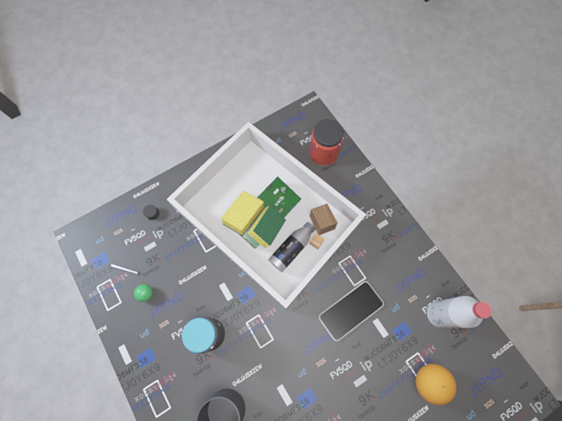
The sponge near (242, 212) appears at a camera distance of 0.86 meters.
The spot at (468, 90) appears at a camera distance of 2.12 meters.
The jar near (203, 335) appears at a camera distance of 0.75 meters.
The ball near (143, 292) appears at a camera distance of 0.86 meters.
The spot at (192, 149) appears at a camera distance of 2.00 meters.
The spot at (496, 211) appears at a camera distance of 1.87 meters.
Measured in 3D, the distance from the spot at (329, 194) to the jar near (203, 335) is 0.45 meters.
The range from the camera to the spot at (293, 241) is 0.89 meters.
